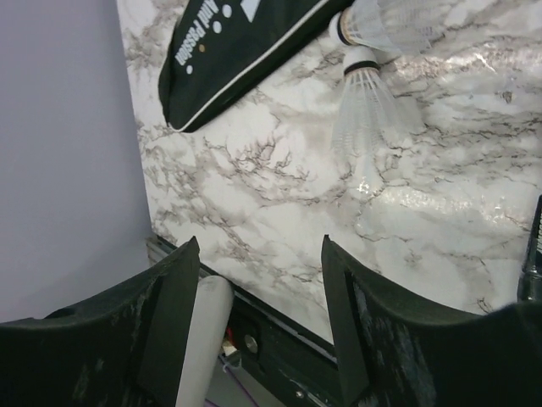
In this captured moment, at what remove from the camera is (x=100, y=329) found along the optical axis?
0.064 meters

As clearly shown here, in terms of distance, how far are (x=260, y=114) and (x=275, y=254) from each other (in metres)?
0.173

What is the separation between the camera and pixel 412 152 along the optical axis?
0.861 ft

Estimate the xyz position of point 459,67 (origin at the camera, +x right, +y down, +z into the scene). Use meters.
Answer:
(0.127, -0.094, 0.224)

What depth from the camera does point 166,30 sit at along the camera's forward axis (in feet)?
1.582

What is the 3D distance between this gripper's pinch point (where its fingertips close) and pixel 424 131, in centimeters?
17.6

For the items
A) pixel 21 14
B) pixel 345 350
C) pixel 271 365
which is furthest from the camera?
pixel 21 14

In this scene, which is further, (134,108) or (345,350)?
(134,108)

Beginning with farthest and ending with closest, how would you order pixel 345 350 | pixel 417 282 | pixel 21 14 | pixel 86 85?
pixel 86 85 > pixel 21 14 > pixel 417 282 > pixel 345 350

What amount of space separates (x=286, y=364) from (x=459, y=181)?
347mm

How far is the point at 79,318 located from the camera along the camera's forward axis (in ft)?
0.226

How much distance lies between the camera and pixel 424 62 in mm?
239

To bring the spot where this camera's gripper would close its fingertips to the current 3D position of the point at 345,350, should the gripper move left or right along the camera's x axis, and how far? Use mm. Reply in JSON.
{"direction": "right", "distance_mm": 29}

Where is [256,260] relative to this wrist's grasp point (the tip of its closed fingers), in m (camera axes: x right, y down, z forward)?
(-0.018, 0.057, 0.310)

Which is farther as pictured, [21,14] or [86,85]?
[86,85]

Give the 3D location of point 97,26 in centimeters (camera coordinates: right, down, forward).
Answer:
(-31.7, -32.2, 59.3)

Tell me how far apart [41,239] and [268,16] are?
0.574 m

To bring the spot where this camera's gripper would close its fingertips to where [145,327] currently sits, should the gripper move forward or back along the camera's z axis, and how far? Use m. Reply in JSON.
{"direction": "back", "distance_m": 0.064}

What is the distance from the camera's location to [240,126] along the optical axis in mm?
410

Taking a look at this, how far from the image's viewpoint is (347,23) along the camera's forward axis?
0.814ft

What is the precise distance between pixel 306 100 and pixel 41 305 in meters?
0.643

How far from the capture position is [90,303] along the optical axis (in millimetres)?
83

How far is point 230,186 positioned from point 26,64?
1.352 feet

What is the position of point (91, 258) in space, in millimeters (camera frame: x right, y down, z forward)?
(-373, 109, 678)

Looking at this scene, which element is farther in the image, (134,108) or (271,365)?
(134,108)

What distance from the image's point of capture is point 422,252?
0.908 feet

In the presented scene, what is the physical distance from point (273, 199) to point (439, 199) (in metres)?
0.193
